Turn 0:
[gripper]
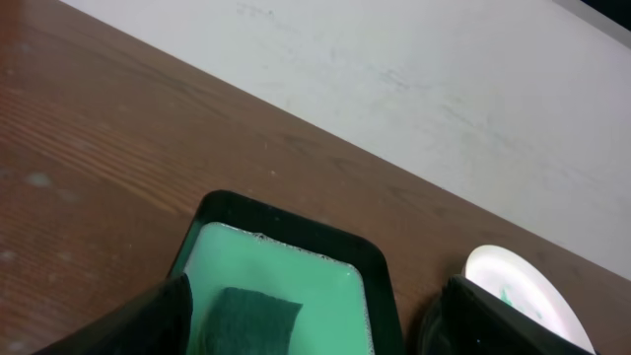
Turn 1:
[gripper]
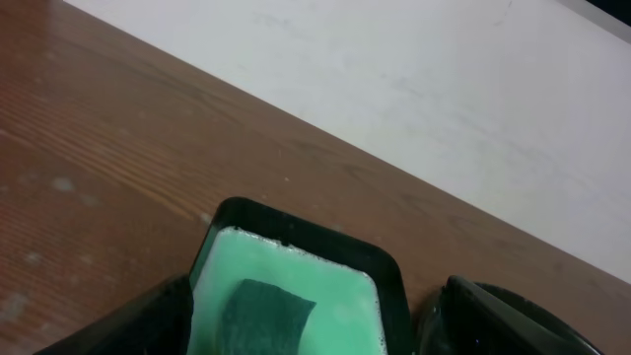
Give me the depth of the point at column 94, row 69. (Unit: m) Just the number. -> 0.435
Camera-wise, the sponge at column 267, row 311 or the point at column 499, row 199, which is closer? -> sponge at column 267, row 311
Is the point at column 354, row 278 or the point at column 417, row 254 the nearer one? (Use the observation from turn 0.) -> point at column 354, row 278
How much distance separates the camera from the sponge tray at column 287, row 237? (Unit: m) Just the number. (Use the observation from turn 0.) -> 0.321
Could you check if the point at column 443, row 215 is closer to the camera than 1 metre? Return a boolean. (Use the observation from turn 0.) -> true
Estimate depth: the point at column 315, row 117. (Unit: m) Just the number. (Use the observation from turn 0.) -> 0.602
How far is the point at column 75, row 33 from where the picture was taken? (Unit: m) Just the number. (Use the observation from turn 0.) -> 0.483
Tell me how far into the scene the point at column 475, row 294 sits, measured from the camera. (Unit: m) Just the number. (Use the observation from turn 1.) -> 0.078
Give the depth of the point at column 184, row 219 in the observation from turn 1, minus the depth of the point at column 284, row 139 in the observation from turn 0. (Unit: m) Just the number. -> -0.210
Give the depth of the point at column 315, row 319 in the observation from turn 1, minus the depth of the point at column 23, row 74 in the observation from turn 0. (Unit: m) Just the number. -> -0.086
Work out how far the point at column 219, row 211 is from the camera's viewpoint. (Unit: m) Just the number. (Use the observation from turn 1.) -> 0.289
